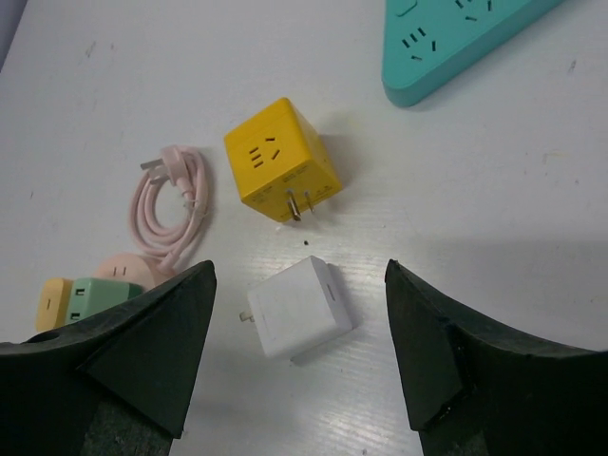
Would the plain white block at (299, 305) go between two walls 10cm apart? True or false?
True
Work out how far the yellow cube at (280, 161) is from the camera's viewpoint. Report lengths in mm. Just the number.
249
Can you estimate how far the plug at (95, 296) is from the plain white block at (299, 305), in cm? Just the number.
15.7
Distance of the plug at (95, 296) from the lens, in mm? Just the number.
277
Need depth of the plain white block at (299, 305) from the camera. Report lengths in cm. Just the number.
24.6
